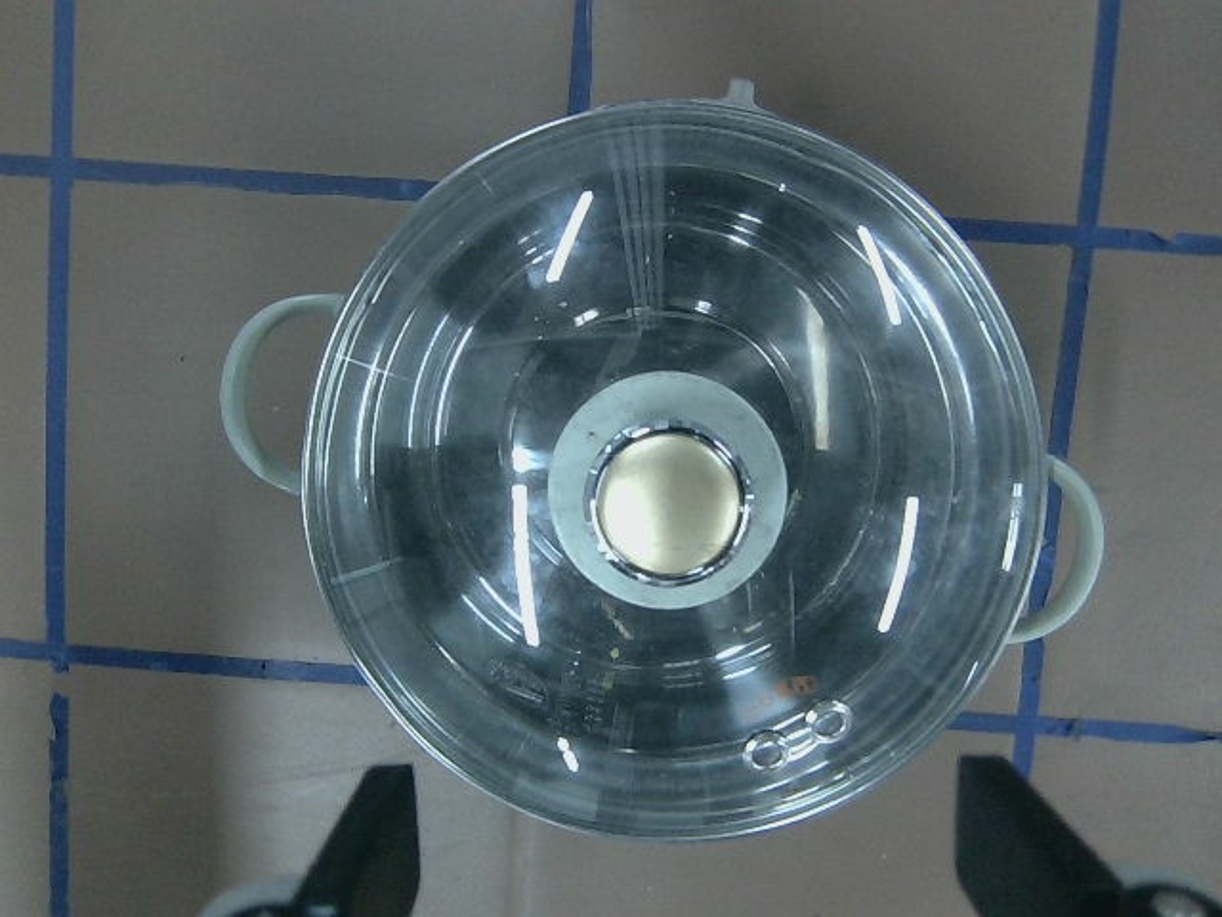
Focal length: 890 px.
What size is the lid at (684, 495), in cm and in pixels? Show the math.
Real span ≈ 24.5 cm
Edges: (516, 138), (830, 805)
Span in the image = √((830 − 516)² + (805 − 138)²) = 737 px
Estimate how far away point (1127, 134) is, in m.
0.411
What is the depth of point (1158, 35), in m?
0.406
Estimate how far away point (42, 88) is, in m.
0.420
